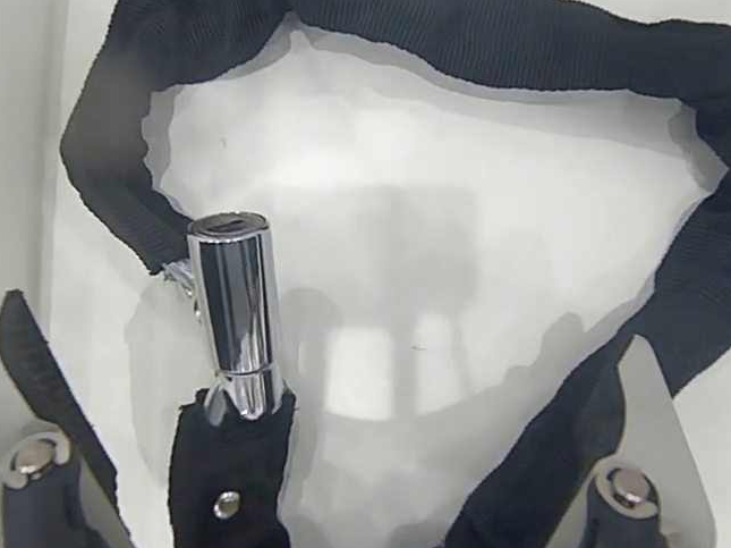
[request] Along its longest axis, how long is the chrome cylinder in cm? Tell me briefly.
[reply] I make the chrome cylinder about 5.0 cm.
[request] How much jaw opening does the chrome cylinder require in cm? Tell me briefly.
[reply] Around 1.8 cm, I'd say.
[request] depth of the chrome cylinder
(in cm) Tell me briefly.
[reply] It's 11.8 cm away.
